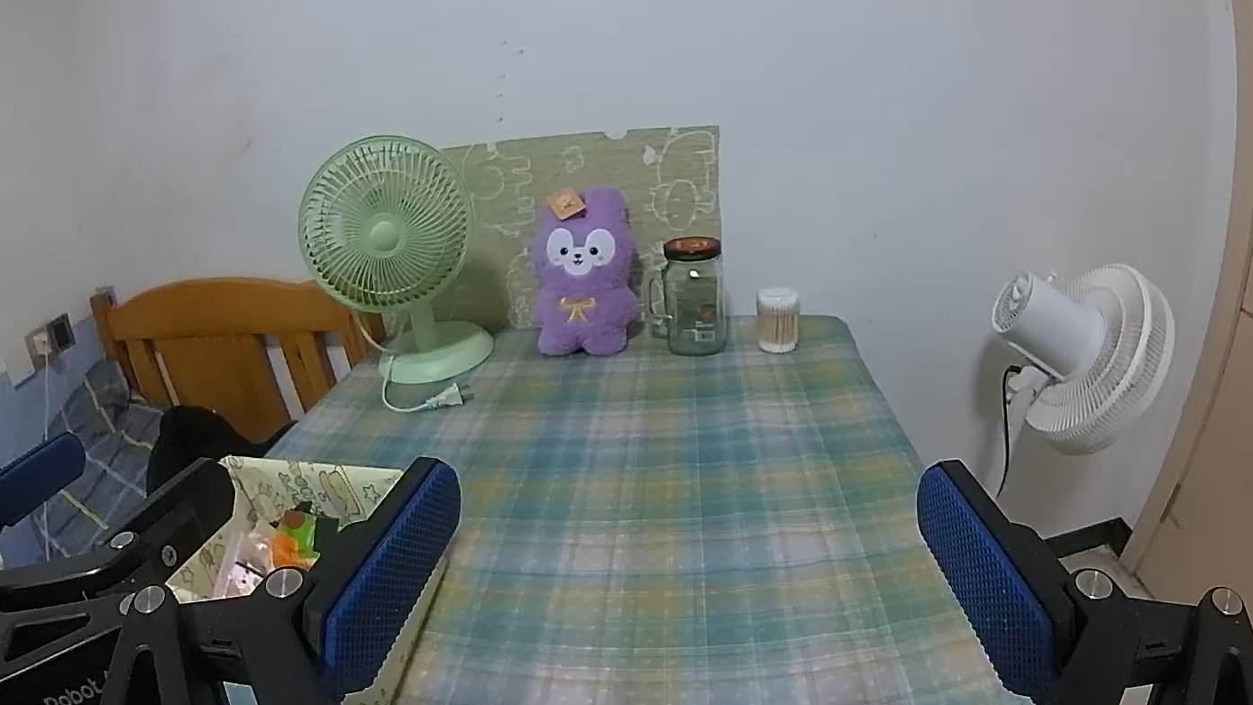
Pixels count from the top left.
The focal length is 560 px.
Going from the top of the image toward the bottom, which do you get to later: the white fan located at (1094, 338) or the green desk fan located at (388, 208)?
the white fan
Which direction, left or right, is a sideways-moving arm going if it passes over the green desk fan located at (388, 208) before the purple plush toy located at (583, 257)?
right
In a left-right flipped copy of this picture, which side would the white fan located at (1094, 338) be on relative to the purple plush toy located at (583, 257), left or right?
left
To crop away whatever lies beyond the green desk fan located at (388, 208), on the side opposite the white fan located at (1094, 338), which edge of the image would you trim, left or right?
left
